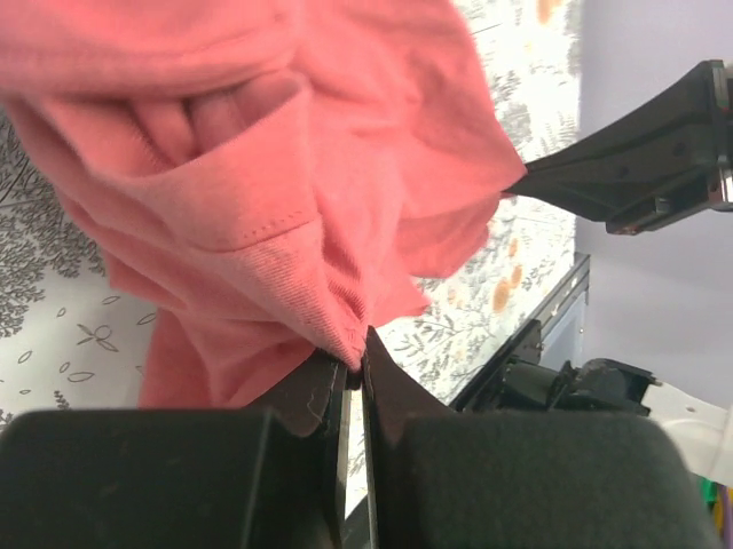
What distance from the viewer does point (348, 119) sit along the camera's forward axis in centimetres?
25.2

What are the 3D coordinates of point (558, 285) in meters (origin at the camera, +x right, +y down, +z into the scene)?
(0.283, 0.009, 0.631)

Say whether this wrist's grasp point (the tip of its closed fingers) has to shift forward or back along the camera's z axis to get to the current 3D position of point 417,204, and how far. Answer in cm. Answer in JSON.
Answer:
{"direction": "forward", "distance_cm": 13.9}

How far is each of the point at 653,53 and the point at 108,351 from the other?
64.2 cm

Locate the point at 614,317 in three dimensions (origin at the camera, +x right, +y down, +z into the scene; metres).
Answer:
(0.414, 0.062, 0.718)

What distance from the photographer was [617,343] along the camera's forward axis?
73.3 centimetres

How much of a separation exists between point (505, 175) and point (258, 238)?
0.758 ft

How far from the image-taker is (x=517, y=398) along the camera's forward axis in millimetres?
505

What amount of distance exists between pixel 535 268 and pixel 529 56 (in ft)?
0.795

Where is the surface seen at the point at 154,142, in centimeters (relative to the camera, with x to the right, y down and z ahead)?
(-6.1, -4.1, 13.5)

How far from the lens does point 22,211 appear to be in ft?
0.553

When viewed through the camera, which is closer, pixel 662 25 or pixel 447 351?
pixel 447 351

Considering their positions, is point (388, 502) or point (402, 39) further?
point (402, 39)

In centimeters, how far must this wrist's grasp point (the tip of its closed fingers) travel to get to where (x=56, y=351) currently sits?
13.0

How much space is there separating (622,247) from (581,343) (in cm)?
18.9

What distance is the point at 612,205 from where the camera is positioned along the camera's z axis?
295 mm

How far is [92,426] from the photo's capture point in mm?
33

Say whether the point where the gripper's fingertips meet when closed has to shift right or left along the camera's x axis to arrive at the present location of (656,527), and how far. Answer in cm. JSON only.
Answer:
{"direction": "right", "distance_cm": 2.1}

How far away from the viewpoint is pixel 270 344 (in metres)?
0.141

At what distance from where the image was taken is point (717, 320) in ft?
2.032

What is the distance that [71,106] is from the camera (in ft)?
0.396

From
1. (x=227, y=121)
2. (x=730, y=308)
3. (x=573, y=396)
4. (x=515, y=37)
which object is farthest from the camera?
(x=730, y=308)

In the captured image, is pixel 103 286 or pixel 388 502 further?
pixel 103 286

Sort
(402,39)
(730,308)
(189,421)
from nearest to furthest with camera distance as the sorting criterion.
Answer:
(189,421)
(402,39)
(730,308)

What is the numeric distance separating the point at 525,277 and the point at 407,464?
1.769 feet

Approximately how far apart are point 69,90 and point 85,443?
12.0 centimetres

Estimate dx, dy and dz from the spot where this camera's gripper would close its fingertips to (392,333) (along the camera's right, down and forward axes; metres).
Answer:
(0.029, 0.025, 0.208)
